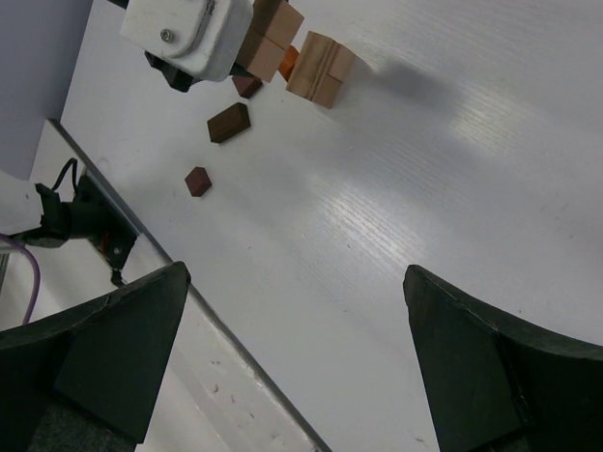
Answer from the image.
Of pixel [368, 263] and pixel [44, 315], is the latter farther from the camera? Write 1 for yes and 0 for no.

1

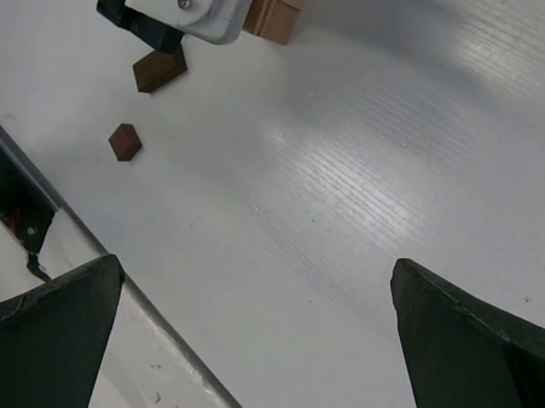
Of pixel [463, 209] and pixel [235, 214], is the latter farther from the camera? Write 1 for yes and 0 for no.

1

